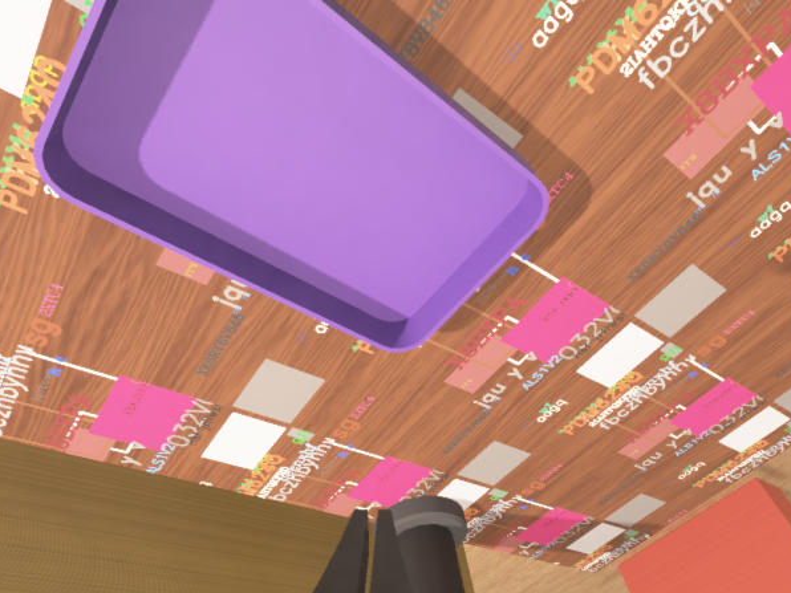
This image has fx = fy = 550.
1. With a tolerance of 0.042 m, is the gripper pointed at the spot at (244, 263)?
No
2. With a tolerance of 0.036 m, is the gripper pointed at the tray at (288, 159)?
No
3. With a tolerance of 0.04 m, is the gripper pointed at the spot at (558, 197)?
No
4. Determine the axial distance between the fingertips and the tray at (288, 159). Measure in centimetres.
19.3 cm
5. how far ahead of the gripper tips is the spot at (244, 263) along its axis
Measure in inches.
7.5 in
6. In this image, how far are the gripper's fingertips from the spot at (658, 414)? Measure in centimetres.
42.1 cm
